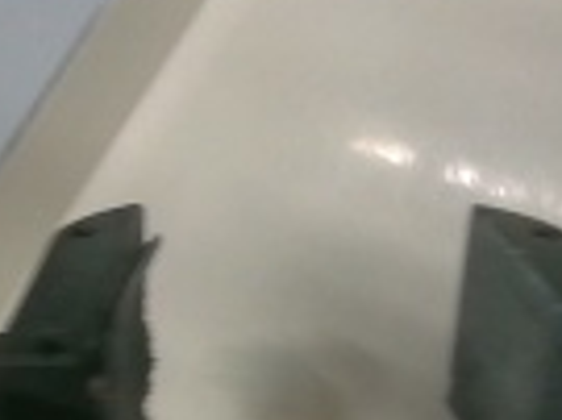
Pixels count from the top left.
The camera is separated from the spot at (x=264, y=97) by 183 mm.
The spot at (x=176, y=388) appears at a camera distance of 161 mm.
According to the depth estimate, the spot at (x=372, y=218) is 159 mm from the camera.
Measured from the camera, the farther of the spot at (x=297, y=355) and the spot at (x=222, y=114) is the spot at (x=222, y=114).
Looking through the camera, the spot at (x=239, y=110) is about 184 mm away.
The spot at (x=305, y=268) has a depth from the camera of 161 mm.
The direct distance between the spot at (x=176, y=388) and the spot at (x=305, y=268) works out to 32 mm.
